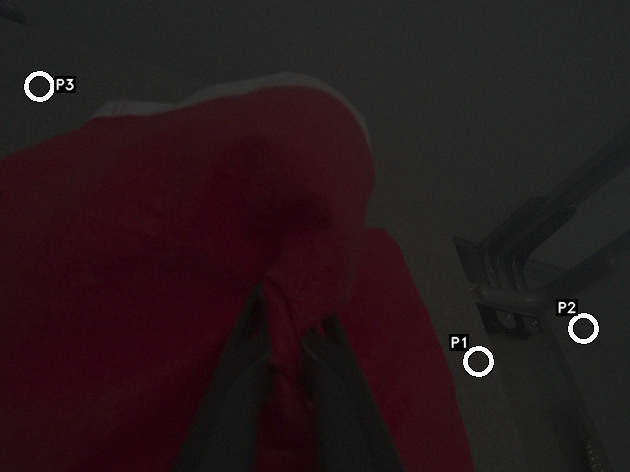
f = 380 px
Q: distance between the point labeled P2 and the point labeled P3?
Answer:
Roughly 0.804 meters.
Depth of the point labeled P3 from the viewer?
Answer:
0.234 meters from the camera.
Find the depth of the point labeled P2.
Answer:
I'd say 0.664 meters.
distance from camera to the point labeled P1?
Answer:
It's about 0.251 meters away.
